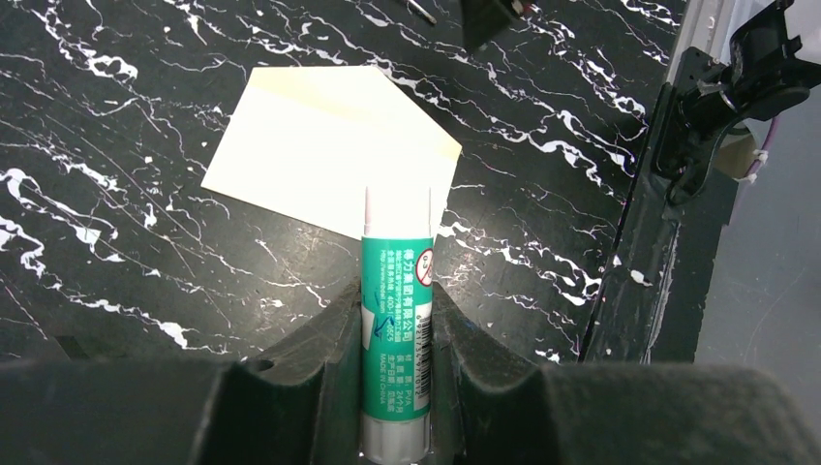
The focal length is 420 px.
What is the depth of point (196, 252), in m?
0.361
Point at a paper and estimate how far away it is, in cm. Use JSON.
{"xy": [329, 135], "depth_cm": 41.3}
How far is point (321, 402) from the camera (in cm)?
6.3
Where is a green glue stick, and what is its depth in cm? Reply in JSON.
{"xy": [397, 239], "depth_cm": 10.2}
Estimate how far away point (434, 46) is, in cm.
46.4
